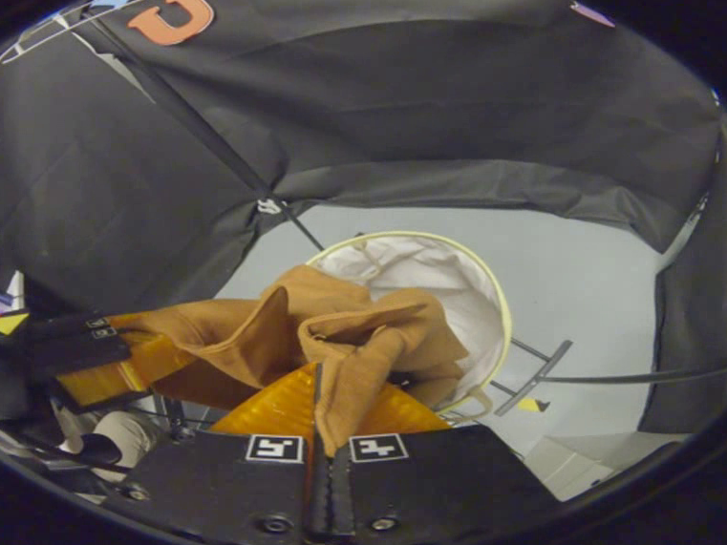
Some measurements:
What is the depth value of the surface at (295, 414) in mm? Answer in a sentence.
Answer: It's about 95 mm away.
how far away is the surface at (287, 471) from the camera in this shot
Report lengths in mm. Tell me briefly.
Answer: Around 56 mm.
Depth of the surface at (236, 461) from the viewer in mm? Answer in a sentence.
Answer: I'd say 57 mm.
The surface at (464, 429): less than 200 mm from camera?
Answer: Yes.
